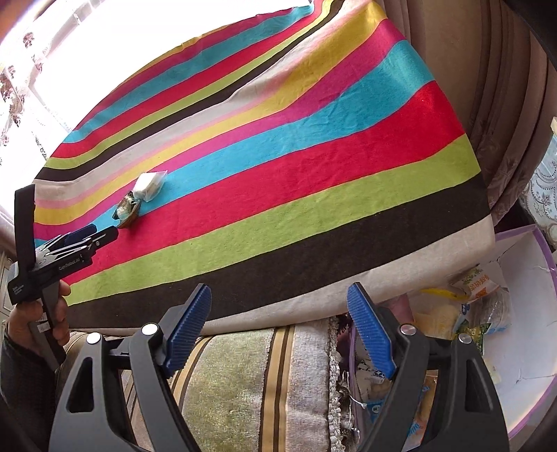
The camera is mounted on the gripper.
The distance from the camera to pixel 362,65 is 203 mm.
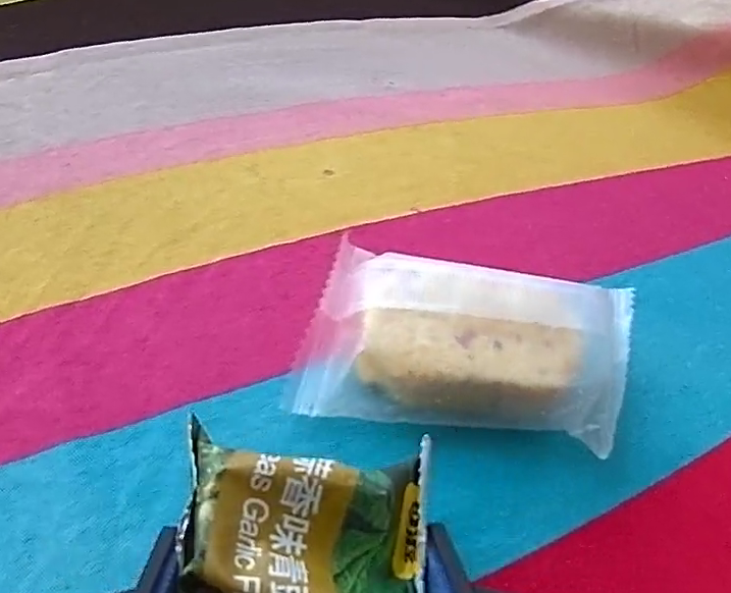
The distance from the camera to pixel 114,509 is 125 mm.
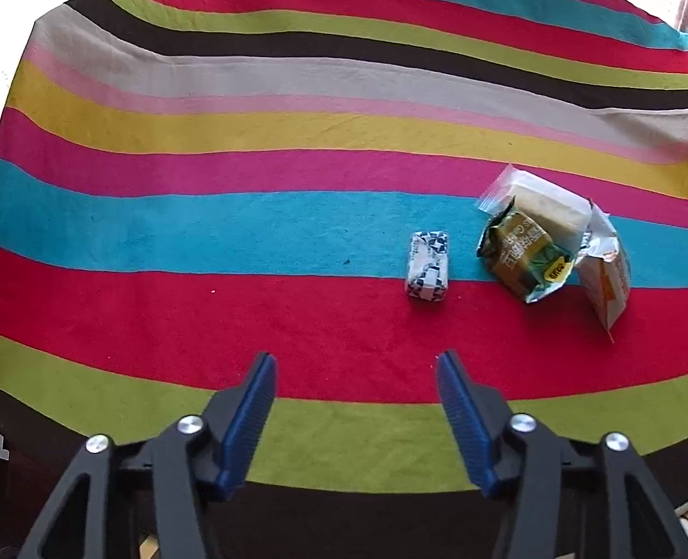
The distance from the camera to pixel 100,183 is 226 mm.
